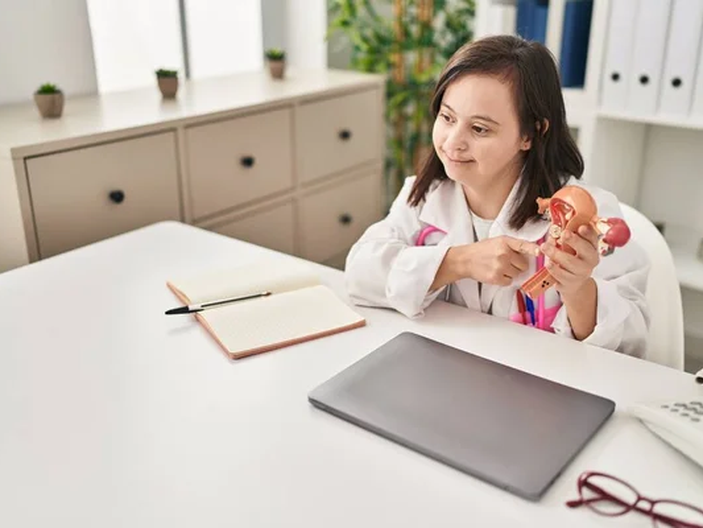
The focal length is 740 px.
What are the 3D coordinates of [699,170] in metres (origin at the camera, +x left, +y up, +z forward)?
(-1.07, 0.28, 2.24)

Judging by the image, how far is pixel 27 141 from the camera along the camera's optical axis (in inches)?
58.5

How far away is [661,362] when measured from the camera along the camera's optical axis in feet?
3.79

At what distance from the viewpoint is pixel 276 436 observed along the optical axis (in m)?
0.83

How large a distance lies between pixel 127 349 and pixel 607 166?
164 centimetres

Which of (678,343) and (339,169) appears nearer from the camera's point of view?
(678,343)

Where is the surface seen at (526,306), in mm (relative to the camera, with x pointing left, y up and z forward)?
(-275, -67, 1149)

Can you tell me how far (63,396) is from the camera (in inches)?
36.3

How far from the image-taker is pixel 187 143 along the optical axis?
1.80 meters

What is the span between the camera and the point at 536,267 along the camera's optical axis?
1113 millimetres

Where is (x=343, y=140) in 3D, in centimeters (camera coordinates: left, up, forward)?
(2, 38, 228)

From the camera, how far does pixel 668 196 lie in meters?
2.32

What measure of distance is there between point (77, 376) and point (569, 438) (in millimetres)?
620

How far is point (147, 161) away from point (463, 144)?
921 millimetres

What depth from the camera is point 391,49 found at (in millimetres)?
2768

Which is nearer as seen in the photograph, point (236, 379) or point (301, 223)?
point (236, 379)

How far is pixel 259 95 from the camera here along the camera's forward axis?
206 centimetres

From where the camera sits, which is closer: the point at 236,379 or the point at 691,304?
the point at 236,379

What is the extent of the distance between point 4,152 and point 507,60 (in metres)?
1.00

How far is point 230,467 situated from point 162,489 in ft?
0.23

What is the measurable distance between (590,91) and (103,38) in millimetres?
1434

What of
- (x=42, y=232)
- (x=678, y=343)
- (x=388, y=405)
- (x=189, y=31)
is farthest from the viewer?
(x=189, y=31)

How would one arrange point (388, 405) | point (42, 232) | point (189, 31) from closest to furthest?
point (388, 405)
point (42, 232)
point (189, 31)
